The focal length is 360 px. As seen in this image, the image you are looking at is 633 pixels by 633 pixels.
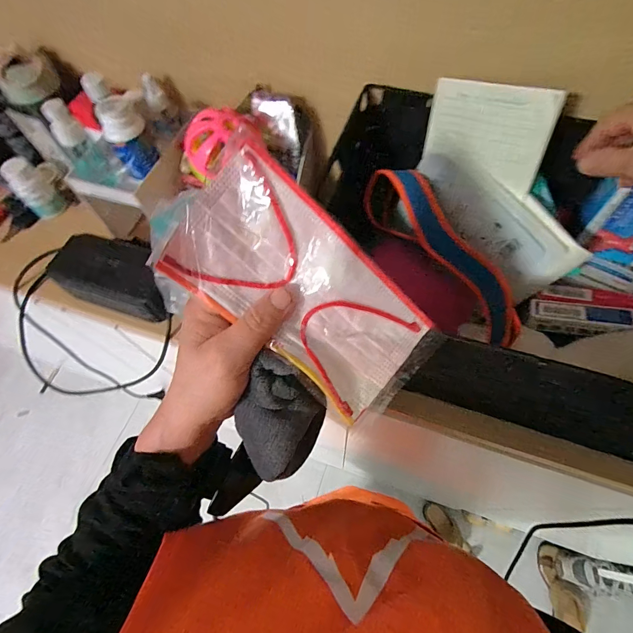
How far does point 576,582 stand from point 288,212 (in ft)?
4.65

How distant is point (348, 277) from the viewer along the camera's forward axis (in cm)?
23.8

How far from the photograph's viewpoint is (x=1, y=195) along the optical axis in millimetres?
644

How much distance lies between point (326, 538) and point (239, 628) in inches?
3.59

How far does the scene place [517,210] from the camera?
0.39m

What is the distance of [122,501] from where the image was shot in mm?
266

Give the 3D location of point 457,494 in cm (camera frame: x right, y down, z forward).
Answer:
(46.2, 58.3, 115.8)

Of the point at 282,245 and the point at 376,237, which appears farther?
the point at 376,237

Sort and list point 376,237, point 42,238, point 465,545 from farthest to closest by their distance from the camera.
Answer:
point 465,545 → point 42,238 → point 376,237

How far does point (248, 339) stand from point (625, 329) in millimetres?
407

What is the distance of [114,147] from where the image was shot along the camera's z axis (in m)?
0.48

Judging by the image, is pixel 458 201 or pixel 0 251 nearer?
pixel 458 201

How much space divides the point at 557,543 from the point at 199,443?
1321 mm

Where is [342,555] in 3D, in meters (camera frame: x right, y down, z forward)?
(0.019, 0.170, 0.250)

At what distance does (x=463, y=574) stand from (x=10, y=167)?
768 millimetres

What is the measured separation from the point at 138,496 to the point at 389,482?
44.92 inches

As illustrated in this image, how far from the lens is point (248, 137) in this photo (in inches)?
17.20

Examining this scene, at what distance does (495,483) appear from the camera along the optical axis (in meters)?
1.10

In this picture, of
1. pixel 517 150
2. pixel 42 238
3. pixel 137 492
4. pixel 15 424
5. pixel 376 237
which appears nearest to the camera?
pixel 137 492

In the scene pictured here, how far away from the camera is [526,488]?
3.411 feet

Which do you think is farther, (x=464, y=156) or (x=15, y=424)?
(x=15, y=424)

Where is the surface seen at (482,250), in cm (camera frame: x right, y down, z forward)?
(19.4, -7.6, 42.1)

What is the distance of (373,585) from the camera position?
226 mm
